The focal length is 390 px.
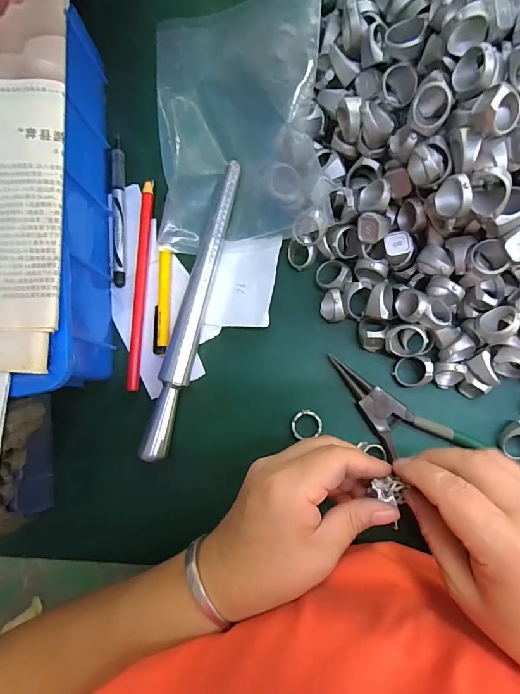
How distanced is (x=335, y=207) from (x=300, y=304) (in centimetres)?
7.7

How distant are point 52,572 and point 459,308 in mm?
1360

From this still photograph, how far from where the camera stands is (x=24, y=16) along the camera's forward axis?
24.5 cm

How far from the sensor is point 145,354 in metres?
0.322

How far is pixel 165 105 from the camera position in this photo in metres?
0.344

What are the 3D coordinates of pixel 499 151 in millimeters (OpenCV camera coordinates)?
(140, -113, 229)

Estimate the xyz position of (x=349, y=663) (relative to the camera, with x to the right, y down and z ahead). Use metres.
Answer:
(0.042, 0.149, 0.166)

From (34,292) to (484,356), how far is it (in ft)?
0.968

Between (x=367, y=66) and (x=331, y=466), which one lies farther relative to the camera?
(x=367, y=66)

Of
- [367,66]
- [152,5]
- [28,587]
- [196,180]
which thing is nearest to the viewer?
[367,66]

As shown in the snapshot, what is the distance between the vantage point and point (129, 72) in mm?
351

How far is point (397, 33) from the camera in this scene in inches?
10.72

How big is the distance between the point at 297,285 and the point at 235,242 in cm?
6.0

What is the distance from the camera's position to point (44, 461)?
299 millimetres

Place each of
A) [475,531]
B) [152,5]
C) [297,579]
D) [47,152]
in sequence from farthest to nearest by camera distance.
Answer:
[152,5] → [47,152] → [297,579] → [475,531]

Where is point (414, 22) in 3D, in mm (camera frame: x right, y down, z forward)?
(101, -207, 267)

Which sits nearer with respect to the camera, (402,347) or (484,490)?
(484,490)

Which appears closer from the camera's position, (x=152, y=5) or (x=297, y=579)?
(x=297, y=579)

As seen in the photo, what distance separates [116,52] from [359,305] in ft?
0.943

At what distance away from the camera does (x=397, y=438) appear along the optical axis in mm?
291

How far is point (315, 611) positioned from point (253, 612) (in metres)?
0.033

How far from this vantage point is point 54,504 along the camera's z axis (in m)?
0.305

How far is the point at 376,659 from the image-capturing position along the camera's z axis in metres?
0.171
